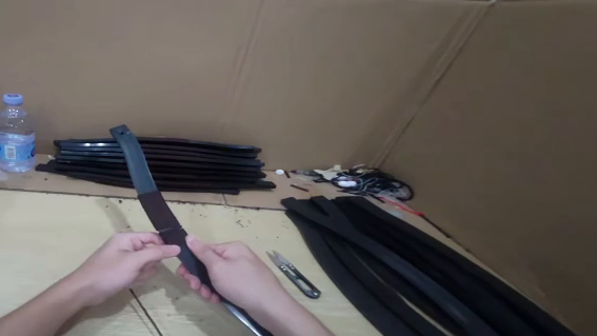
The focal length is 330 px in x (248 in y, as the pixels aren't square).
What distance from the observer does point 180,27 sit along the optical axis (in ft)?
1.770

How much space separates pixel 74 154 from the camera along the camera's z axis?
0.519 meters

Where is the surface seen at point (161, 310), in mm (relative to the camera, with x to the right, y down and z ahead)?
(-139, 216, 360)

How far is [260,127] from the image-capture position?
2.410 ft

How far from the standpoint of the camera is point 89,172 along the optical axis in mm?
537

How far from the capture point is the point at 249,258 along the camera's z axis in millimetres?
349

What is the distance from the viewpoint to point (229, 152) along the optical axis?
678 mm

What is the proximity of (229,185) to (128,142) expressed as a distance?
0.298 meters

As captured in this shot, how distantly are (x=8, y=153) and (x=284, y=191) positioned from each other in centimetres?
54.7

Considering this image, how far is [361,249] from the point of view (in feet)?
1.931

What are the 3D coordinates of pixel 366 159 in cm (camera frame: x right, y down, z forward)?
(13.5, -2.4, 88.7)

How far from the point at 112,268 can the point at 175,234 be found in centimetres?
8.6

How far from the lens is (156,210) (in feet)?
1.211

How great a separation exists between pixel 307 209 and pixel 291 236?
86 millimetres

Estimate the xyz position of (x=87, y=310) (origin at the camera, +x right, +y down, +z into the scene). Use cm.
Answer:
(-21.0, 21.2, 31.6)

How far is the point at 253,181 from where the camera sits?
27.77 inches
